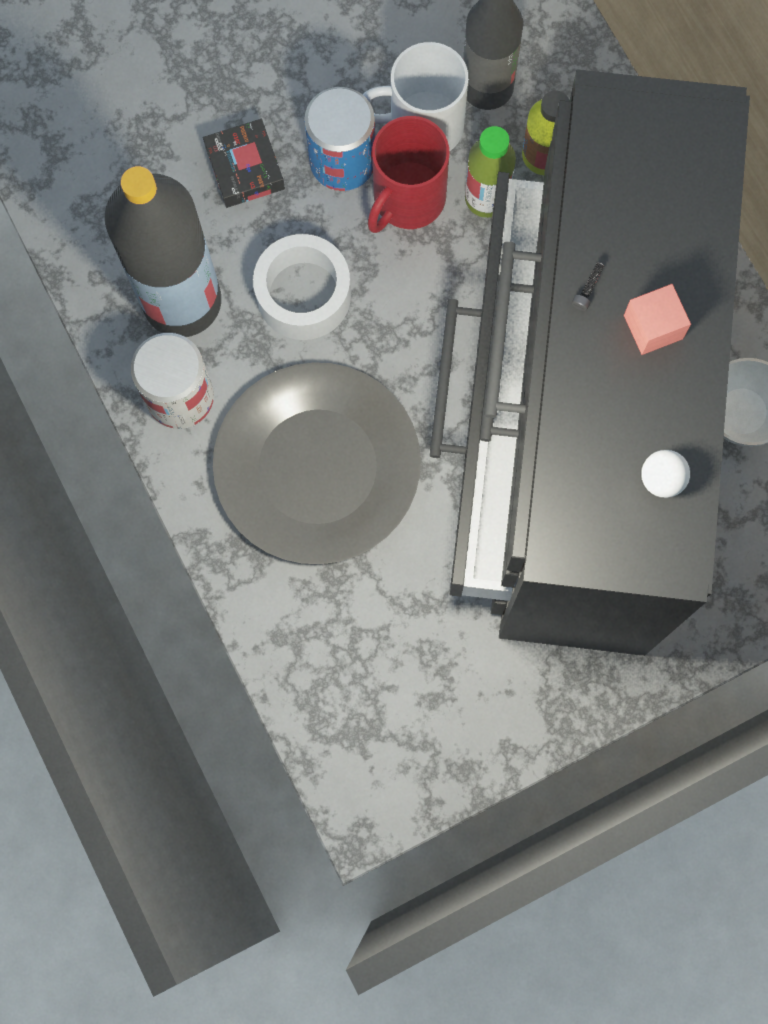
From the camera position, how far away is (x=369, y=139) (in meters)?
1.709

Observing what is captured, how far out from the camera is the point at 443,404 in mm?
1605

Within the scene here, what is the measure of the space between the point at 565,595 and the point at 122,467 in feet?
4.057

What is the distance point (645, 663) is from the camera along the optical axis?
1683 mm

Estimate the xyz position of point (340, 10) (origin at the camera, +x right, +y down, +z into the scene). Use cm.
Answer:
(-5.0, -57.5, 184.9)

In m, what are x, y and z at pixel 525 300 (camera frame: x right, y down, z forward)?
(0.146, -0.219, 1.665)

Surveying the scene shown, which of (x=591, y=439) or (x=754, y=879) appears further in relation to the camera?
(x=754, y=879)

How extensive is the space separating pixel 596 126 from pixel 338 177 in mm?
399

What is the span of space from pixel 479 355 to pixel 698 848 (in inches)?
42.16

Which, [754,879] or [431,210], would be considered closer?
[431,210]

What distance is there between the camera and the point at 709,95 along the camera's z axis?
144.8 centimetres

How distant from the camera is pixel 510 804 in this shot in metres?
2.374

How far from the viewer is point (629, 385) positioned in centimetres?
139.0

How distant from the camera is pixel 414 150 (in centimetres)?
177.2

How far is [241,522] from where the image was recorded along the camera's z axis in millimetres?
1698

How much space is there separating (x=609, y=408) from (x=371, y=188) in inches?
21.21

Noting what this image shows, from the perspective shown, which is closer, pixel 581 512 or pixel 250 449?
pixel 581 512
